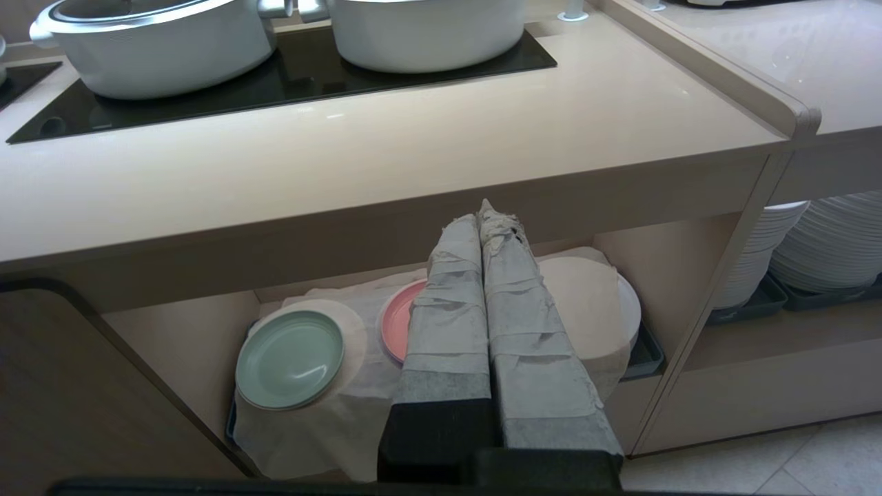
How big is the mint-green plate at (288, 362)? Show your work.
Real size ≈ 19.3 cm
Opposite edges: (259, 407), (320, 313)
Size in pixels = √((320 − 259)² + (407 − 313)²) = 112 px
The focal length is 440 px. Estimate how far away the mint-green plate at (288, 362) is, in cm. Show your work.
Depth = focal length × real size / size in pixels = 440 × 19.3 / 112 = 75.8 cm
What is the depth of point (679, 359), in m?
0.770
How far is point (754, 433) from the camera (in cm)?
109.1
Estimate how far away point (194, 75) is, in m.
0.652
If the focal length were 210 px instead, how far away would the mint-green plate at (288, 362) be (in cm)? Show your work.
Depth = focal length × real size / size in pixels = 210 × 19.3 / 112 = 36.2 cm
